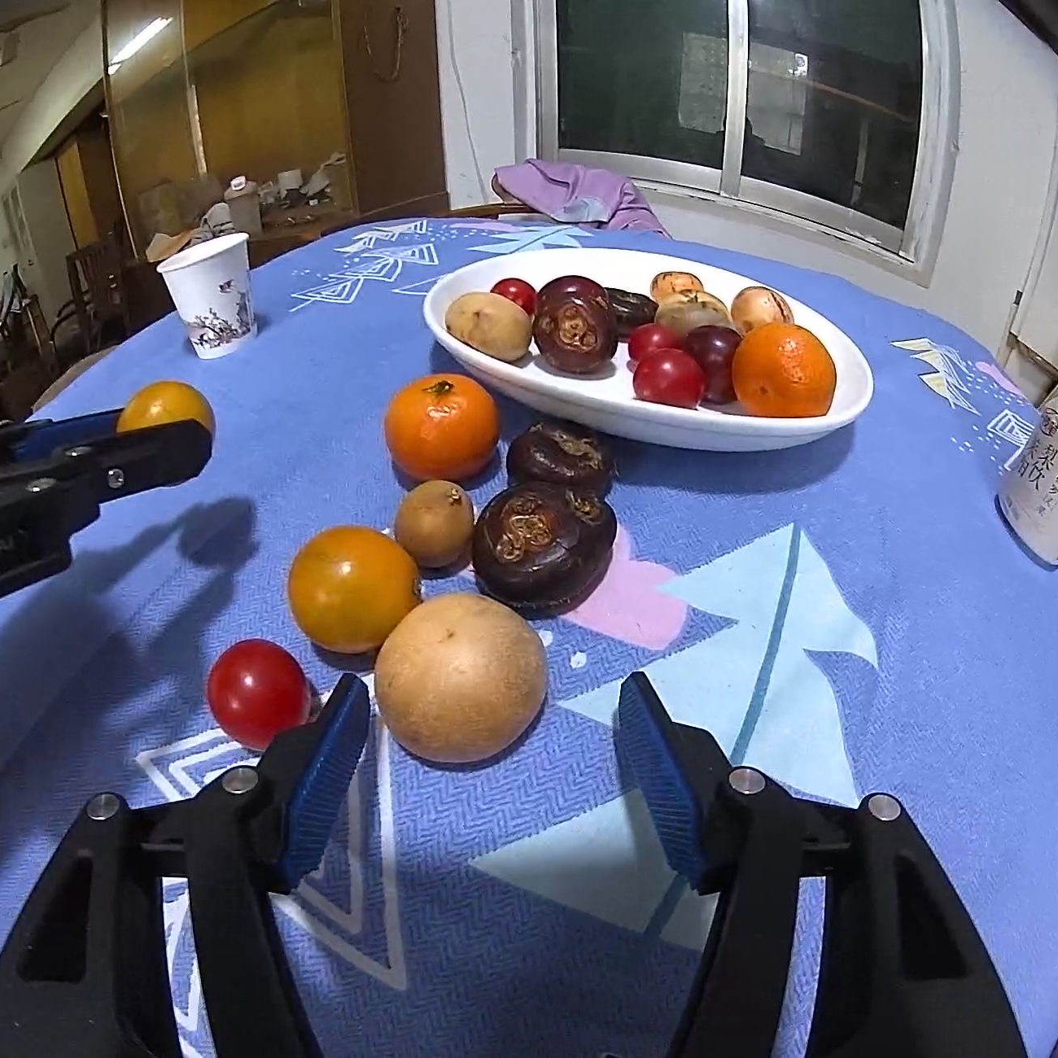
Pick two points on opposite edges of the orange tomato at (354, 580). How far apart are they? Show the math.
Real size ≈ 3.7 cm
Edge pixels: (306, 636), (393, 538)
Apparent size = √((393 - 306)² + (636 - 538)²) = 131 px
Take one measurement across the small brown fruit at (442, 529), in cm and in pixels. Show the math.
Real size ≈ 2.7 cm
Edge pixels: (409, 492), (464, 553)
Apparent size = √((464 - 409)² + (553 - 492)²) = 82 px
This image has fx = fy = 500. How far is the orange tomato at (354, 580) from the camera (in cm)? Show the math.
Depth = focal length × real size / apparent size = 500 × 3.7 / 131 = 14.1 cm
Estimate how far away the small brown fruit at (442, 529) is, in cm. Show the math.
Depth = focal length × real size / apparent size = 500 × 2.7 / 82 = 16.5 cm
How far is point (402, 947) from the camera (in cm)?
9.1
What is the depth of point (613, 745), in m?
0.129
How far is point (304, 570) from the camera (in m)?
0.133
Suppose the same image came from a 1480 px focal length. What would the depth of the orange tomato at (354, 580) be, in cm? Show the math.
Depth = focal length × real size / apparent size = 1480 × 3.7 / 131 = 41.8 cm
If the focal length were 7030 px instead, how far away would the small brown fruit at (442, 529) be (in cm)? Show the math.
Depth = focal length × real size / apparent size = 7030 × 2.7 / 82 = 231.5 cm
